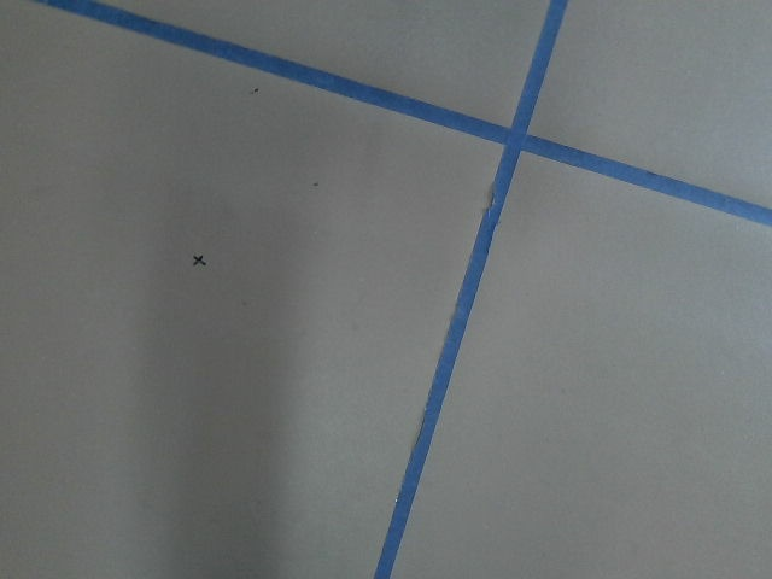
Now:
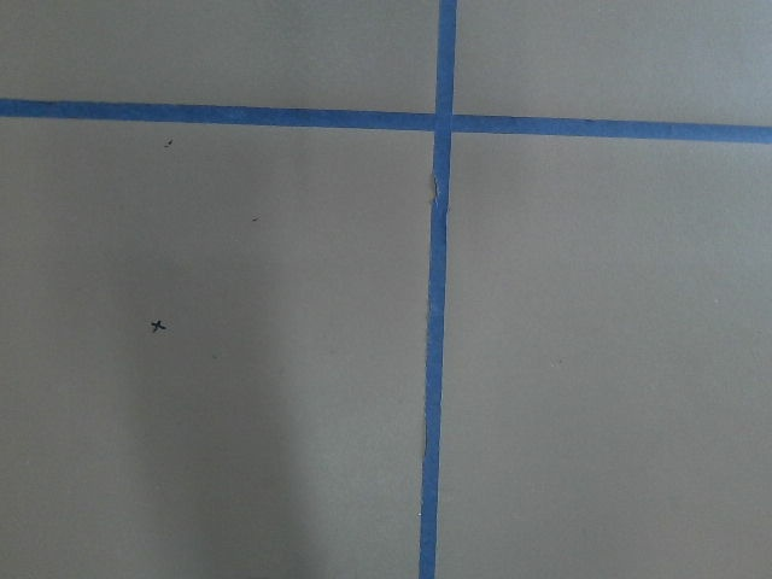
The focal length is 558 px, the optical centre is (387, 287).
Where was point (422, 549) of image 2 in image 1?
[389, 533]
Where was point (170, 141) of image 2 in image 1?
[256, 89]
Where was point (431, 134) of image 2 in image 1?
[501, 147]
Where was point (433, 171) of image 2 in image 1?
[494, 183]
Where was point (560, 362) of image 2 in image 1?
[564, 392]
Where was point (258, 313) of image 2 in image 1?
[296, 272]
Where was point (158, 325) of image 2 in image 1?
[200, 259]
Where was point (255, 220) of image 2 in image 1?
[316, 184]
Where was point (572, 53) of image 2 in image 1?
[652, 106]
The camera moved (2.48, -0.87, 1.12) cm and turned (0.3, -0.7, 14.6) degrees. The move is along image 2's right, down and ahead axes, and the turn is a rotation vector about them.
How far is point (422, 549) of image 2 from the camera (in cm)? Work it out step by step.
Same point in image 1: (389, 533)
Lens distortion: small
Without the rotation = (389, 533) rotated by (-0.3, 0.7, -14.6) degrees = (458, 527)
Disparity in x = 458 - 422 = 36 px
Pixels from centre = 458 - 387 = 71 px
Depth = (focal length × move right - pixels from centre × move ahead) / disparity = (558 × 2.48 - 71 × 1.12) / 36 = (1383.84 - 79.52) / 36 = 1304.32 / 36 = 36.2 cm
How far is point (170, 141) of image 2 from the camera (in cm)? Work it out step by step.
Same point in image 1: (256, 89)
Lens distortion: small
Without the rotation = (256, 89) rotated by (-0.3, 0.7, -14.6) degrees = (218, 131)
Disparity in x = 218 - 170 = 48 px
Pixels from centre = 218 - 387 = -169 px
Depth = (focal length × move right - pixels from centre × move ahead) / disparity = (558 × 2.48 - (-169) × 1.12) / 48 = (1383.84 - (-189.28)) / 48 = 1573.12 / 48 = 32.8 cm
